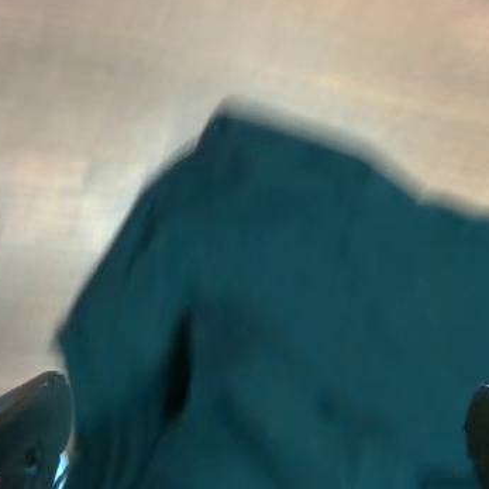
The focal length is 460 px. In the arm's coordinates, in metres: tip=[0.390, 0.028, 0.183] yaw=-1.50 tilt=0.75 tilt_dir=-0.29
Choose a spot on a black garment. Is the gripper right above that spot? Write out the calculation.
Black garment: pixel (305, 307)
Going straight down, the gripper lands at: (168, 362)
Offset right in the picture ≈ 0.088 m
Offset up in the picture ≈ 0.036 m
Picture right, in the arm's axes = (cos(yaw), sin(yaw)) = (cos(-1.50), sin(-1.50)) = (0.071, -0.997)
Picture up, in the arm's axes = (-sin(yaw), cos(yaw)) = (0.997, 0.071)
Move = offset right × picture right + offset up × picture up = 0.088 × (0.071, -0.997) + 0.036 × (0.997, 0.071) = (0.042, -0.085) m
New position = tip + move = (0.390, 0.028) + (0.042, -0.085) = (0.432, -0.057) m
Distance to move = √(0.042² + (-0.085)²) = 0.095 m
Lined up (within 0.02 m)? 0.095 ≥ 0.02, so no
